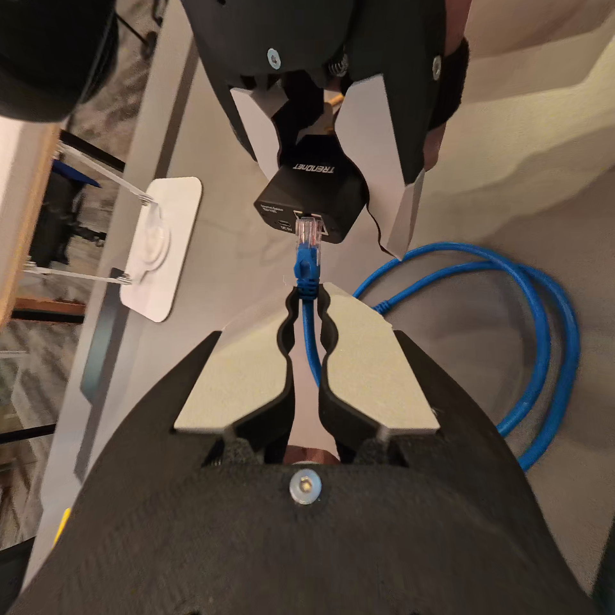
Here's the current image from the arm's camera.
1. From where this photo was taken, how far away is pixel 353,98 in metres? Roughly is fine. Just the number.
0.09
2. From where this photo was taken, how far away is the small black switch at 309,196 in metres? Roughly is fine. Just the number.
0.12
3. For the log: distance between the small black switch at 309,196 and pixel 353,98 in metres? Roughly is fine. Just the number.
0.04
4. What is the true 3D distance from pixel 589,248 to pixel 265,417 in metres? Roughly is fine. Just the number.
0.21
5. Which is farther away in this picture, pixel 354,352 or pixel 492,281?
pixel 492,281
6. Depth check: which is nearer the camera, pixel 589,248 or pixel 355,277?
pixel 589,248
